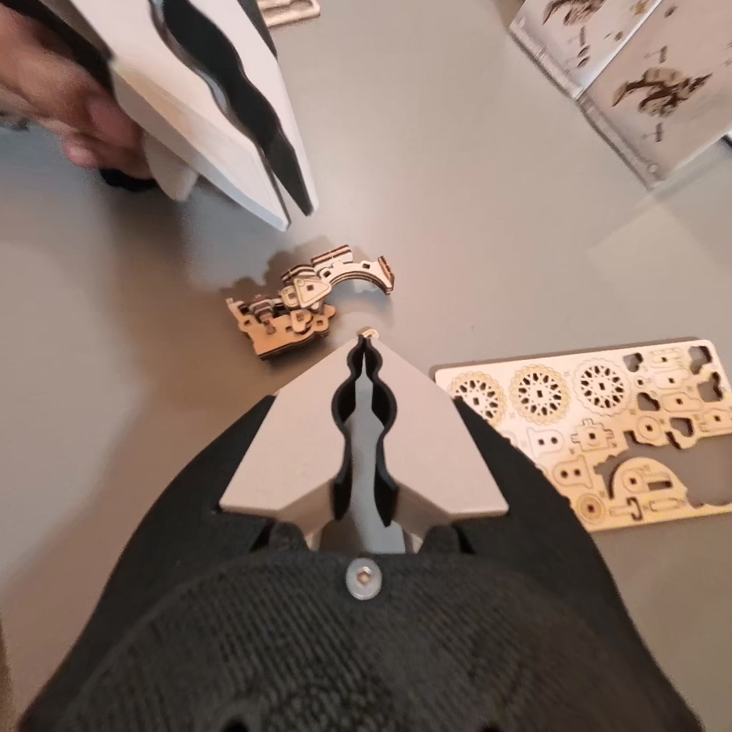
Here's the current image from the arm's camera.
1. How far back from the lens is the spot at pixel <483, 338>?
18.1 centimeters.
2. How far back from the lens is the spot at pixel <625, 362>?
17.9 centimeters.
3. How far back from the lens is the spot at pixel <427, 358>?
17.7 centimeters.
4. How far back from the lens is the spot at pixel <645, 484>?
15.9 centimeters.
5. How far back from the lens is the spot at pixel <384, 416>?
10.7 centimeters.
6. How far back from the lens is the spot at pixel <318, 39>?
24.1 centimeters.
